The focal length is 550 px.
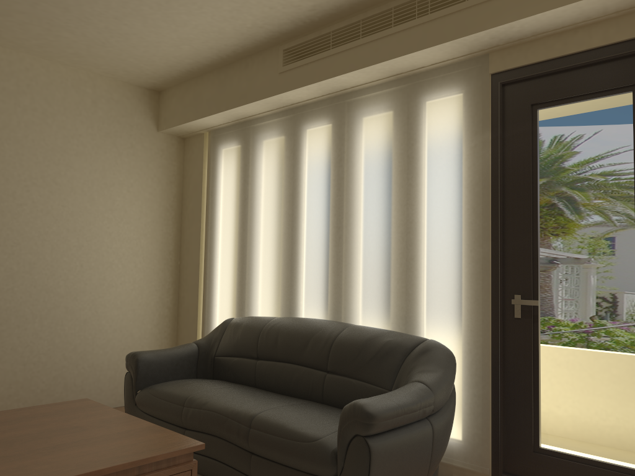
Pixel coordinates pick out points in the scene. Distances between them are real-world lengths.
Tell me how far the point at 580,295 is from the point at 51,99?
14.1ft

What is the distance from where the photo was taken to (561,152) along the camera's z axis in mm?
3058

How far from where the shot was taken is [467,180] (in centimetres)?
336

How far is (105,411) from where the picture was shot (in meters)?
2.95

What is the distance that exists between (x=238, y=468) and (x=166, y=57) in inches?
127

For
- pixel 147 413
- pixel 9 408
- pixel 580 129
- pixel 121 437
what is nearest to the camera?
pixel 121 437

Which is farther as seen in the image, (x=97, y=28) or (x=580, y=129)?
(x=97, y=28)

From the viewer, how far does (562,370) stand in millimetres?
2980

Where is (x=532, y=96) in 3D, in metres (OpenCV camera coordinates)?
(1.24, -0.81, 3.16)

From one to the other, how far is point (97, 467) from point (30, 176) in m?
3.17

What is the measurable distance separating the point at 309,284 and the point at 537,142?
6.34ft

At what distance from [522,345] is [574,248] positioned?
24.0 inches

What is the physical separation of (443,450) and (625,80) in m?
2.17

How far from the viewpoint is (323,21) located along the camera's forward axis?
12.6 ft

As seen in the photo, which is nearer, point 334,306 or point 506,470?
point 506,470

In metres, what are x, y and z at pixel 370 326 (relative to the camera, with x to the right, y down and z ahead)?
(0.34, 0.58, 3.55)

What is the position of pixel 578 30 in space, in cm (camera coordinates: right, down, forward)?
(141, -112, 297)

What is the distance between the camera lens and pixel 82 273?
189 inches

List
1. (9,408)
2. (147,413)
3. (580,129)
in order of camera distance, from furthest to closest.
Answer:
1. (9,408)
2. (147,413)
3. (580,129)

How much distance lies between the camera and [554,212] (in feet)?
10.1

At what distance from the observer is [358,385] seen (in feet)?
10.8

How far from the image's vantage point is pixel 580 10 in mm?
2791

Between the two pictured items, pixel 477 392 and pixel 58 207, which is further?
pixel 58 207
